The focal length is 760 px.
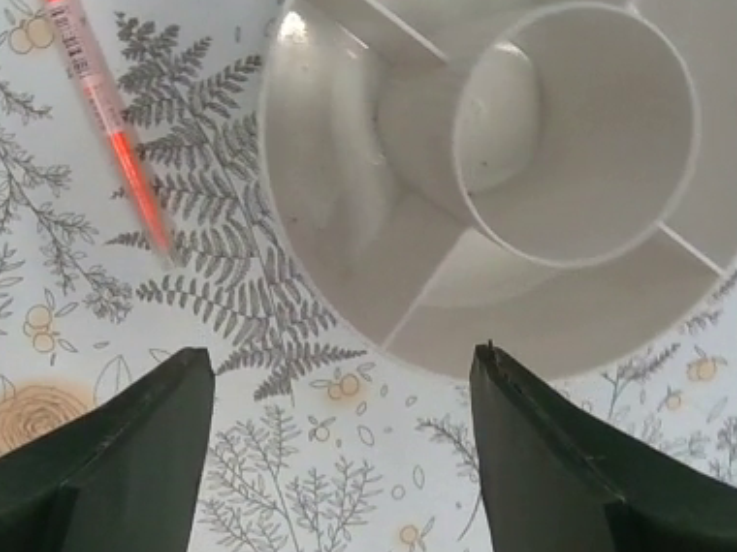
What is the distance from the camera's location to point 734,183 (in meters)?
0.228

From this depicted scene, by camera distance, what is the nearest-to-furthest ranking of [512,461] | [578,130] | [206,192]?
[512,461] → [578,130] → [206,192]

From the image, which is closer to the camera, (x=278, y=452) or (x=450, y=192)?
(x=450, y=192)

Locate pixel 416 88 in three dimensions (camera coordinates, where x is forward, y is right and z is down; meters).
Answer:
(0.212, 0.013, -0.052)

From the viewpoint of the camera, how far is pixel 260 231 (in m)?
0.294

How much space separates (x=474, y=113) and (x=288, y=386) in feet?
0.433

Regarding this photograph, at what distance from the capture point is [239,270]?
0.972 ft

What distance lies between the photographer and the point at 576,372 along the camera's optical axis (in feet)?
0.738

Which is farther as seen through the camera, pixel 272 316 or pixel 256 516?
pixel 256 516

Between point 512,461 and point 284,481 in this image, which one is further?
point 284,481

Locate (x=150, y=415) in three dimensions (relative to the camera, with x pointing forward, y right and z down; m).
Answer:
(0.104, -0.030, 0.019)

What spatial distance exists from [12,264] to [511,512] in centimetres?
22.9

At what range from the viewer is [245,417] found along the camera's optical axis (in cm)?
31.3

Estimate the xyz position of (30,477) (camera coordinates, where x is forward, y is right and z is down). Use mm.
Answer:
(83, -37, 22)

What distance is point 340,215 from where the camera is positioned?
0.297m

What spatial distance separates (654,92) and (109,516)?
16.0cm

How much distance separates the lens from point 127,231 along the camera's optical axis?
0.285 metres

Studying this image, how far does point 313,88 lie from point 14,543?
0.781ft

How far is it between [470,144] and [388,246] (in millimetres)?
52

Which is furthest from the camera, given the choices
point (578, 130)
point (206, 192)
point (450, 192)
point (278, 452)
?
point (278, 452)

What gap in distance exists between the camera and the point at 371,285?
22.7cm

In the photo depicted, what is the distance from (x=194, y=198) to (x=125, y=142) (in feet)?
0.108

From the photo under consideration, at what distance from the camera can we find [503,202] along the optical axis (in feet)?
0.825
